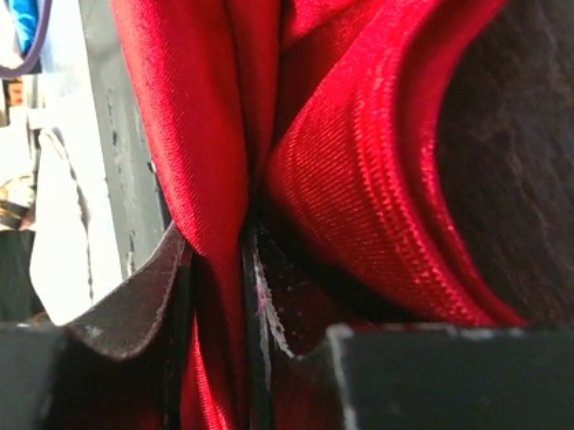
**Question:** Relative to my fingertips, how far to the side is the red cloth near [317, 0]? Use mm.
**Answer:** right by 19 millimeters

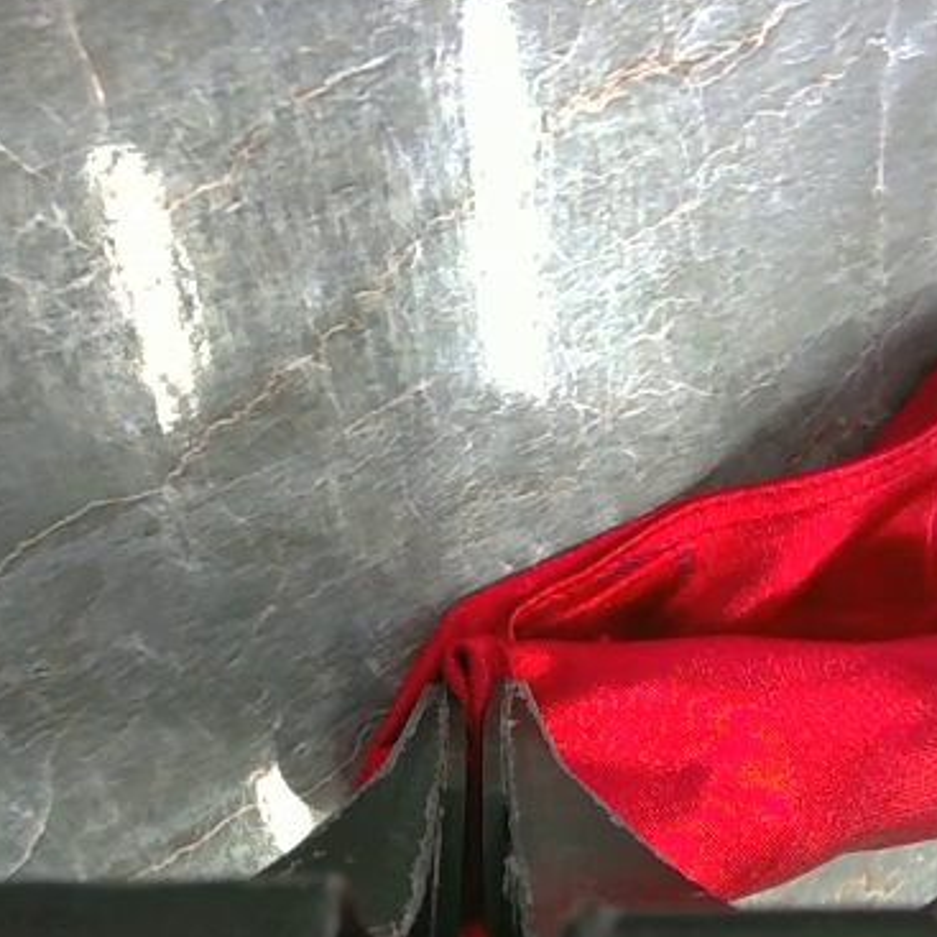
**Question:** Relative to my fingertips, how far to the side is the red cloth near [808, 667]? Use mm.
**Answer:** right by 60 millimeters

